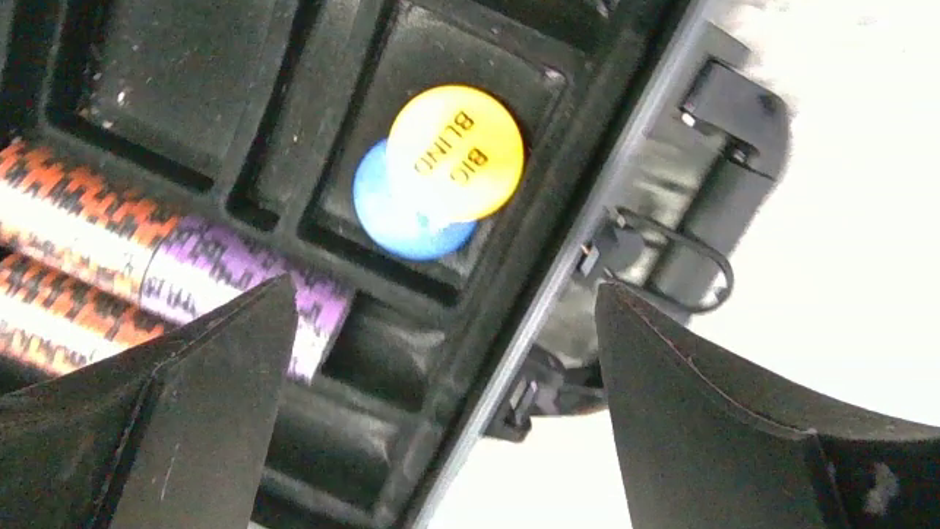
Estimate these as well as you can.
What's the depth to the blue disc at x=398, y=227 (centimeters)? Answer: 23.7 cm
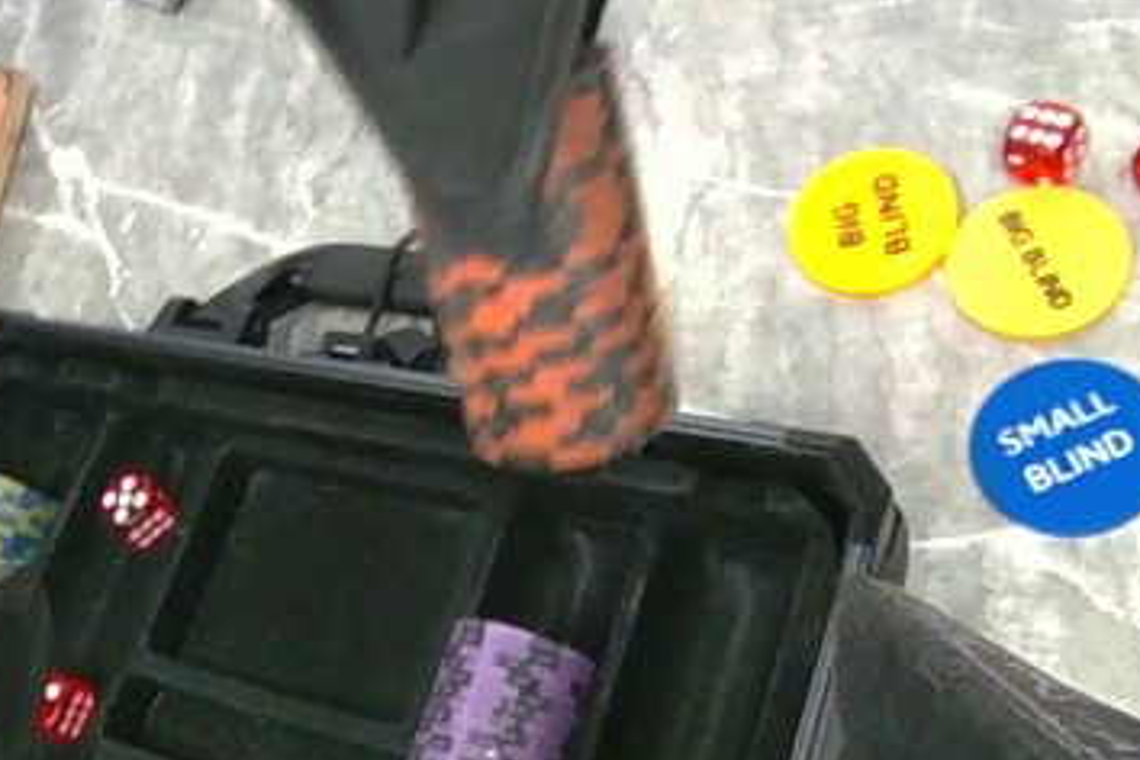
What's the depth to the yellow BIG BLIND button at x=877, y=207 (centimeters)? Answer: 40.6 cm
